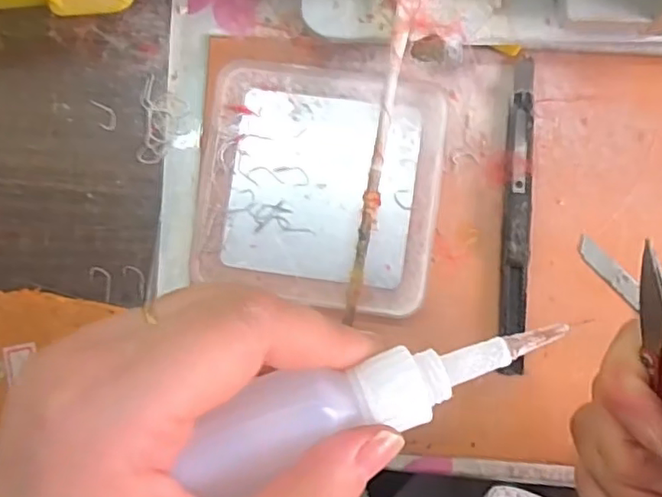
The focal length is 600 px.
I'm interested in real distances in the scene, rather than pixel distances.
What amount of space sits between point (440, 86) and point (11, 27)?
0.213 meters

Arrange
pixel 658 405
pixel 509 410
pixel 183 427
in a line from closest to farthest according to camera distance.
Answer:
pixel 183 427 < pixel 658 405 < pixel 509 410

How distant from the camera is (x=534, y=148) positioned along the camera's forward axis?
0.277 m

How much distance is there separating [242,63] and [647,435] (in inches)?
8.75

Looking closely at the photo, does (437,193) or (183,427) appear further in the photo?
(437,193)

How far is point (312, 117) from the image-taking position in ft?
0.924

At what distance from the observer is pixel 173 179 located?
0.288 metres

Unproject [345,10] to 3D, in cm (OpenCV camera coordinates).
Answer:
(0.6, -10.5, 26.7)

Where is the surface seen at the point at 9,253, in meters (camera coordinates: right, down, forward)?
(-0.152, 0.002, 0.285)

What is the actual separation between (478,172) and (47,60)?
0.214 meters

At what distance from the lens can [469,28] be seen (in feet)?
0.855

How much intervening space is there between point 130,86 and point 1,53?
66 millimetres

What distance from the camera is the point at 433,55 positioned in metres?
0.261

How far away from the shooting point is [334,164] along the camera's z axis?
0.280 m

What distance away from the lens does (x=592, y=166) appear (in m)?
0.276

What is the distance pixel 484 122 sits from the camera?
0.280 m

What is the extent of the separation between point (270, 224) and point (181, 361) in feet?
0.498

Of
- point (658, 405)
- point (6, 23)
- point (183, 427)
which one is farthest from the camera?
point (6, 23)

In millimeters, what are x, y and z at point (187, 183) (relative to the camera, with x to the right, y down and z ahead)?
(-68, -31, 286)

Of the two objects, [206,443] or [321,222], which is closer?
[206,443]

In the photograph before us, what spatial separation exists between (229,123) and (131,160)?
5.1 cm

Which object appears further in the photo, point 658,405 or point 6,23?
point 6,23

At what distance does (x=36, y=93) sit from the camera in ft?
0.963
